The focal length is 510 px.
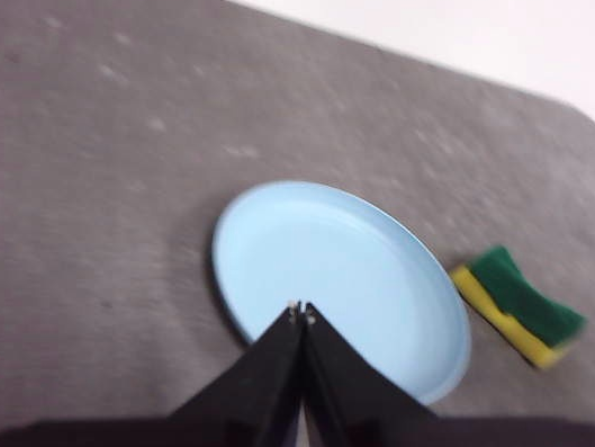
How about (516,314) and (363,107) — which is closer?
(516,314)

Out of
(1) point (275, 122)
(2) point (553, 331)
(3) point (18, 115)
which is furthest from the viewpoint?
(1) point (275, 122)

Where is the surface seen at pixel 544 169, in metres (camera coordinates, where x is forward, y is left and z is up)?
(0.768, -0.372, 0.081)

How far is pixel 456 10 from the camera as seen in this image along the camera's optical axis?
2.782 ft

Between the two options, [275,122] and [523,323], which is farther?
[275,122]

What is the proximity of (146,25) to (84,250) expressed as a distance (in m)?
0.34

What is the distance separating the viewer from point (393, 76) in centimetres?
78.7

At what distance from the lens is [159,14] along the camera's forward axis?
60.5cm

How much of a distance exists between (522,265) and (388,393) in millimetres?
506

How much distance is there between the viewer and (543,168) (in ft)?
2.53

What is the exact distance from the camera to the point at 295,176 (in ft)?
1.59

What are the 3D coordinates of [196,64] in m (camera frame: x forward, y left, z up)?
(0.557, 0.110, 0.173)

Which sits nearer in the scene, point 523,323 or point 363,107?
point 523,323

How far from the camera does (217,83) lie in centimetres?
54.5

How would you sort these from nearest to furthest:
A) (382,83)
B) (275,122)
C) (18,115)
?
(18,115) < (275,122) < (382,83)

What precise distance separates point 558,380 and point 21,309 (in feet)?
1.33

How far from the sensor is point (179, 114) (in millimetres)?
476

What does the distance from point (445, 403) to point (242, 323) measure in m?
0.16

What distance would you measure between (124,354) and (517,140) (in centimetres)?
71.6

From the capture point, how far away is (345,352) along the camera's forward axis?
102 millimetres

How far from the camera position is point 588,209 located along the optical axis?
0.72 m

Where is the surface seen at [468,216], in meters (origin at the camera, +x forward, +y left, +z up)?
(0.568, -0.190, 0.008)

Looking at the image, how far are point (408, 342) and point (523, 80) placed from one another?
81.6 centimetres
